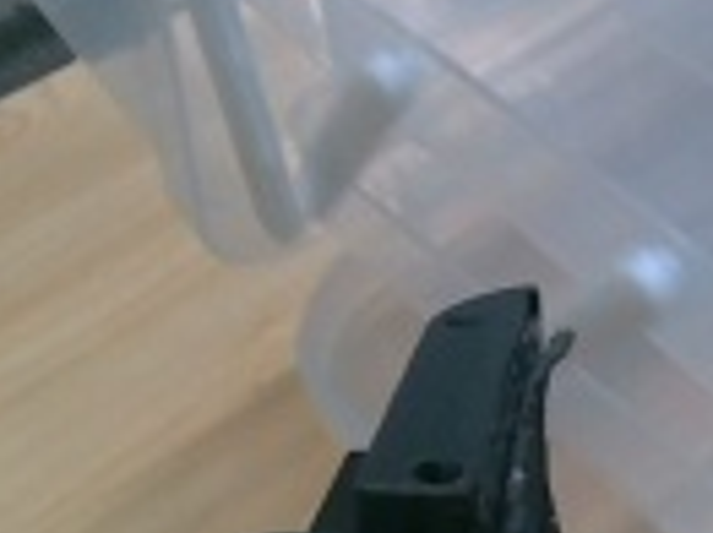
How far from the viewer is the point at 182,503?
0.362 m

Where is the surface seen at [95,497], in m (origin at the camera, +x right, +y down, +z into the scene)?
(-0.074, 0.069, 0.368)

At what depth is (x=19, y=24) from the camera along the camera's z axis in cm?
154.7

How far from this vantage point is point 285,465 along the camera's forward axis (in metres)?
0.365

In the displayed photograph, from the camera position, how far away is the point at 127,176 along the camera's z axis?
461mm

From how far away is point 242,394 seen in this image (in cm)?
38.6

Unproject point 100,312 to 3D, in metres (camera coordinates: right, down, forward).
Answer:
(-0.081, 0.016, 0.418)

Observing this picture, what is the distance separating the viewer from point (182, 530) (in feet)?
1.167

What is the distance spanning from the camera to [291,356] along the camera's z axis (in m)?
0.392

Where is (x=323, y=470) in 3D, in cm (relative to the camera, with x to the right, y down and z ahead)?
(-0.8, 6.1, 36.2)

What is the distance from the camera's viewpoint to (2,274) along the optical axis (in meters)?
0.436

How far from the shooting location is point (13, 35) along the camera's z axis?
5.040 feet
